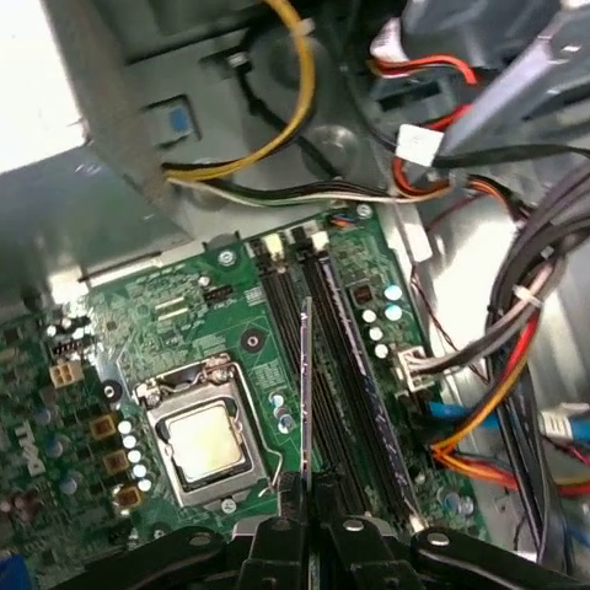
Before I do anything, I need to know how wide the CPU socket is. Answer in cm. Just about 4.9cm.
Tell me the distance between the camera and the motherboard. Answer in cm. Depth: 23.9cm.
